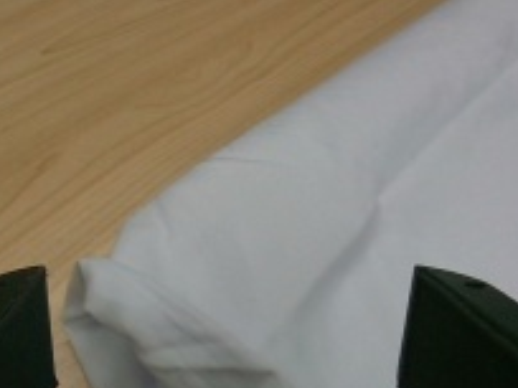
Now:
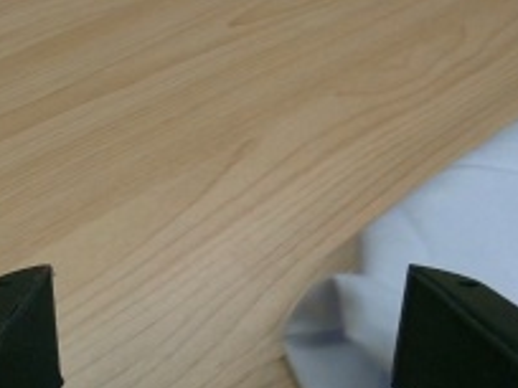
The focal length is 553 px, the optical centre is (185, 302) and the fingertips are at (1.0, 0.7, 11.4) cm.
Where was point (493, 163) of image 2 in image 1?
[237, 155]
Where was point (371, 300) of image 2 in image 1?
[104, 276]
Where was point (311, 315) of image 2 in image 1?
[76, 299]
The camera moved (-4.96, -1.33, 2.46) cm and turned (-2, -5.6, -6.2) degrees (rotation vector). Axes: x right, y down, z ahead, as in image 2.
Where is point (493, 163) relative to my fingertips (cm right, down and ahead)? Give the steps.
In image 1: (237, 155)
Lens distortion: small
With the camera's turn undone = (237, 155) rotated by (2, 5.6, 6.2) degrees = (310, 141)
Parallax in x = 310 - 493 = -183 px
Pixels from centre = 310 - 185 = 125 px
Depth = (focal length * move right - pixels from centre * move ahead) / parallax = (553 * (-4.96) - 125 * 2.46) / (-183) = (-2742.88 - 307.5) / (-183) = -3050.38 / (-183) = 16.7 cm
Right of the camera = (x - centre x) * depth / focal length = (493 - 185) * 16.7 / 553 = 9.3 cm
Down from the camera = (y - centre y) * depth / focal length = (163 - 302) * 16.7 / 553 = -4.2 cm
From the fingertips = (right, down, depth) - fingertips = (9.3, -4.2, 16.7) - (1.0, 0.7, 11.4) = (8.3, -4.9, 5.3) cm
Between the fingers? no
